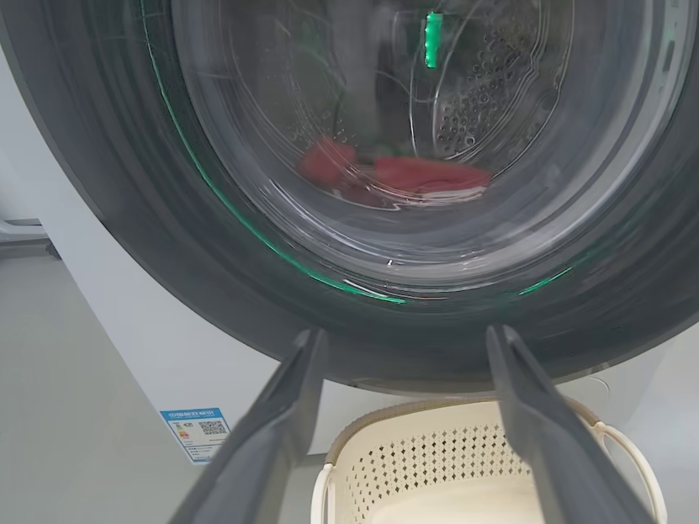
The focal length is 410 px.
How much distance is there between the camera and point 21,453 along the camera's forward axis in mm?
446

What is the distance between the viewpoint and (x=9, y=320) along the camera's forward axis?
0.592 m

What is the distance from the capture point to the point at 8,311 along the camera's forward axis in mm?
607

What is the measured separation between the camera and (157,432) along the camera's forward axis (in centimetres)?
48.1

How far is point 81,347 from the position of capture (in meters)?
0.565

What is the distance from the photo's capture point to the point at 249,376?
422mm

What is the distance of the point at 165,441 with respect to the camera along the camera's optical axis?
0.473m

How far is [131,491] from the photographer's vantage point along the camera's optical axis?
0.424 meters

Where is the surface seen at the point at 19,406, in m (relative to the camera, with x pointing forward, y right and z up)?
(0.489, -0.376, -0.166)

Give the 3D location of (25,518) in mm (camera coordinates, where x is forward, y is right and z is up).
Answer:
(396, -310, -245)

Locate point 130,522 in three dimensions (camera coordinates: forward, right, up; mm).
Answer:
(399, -213, -254)

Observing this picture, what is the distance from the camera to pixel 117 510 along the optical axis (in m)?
0.407
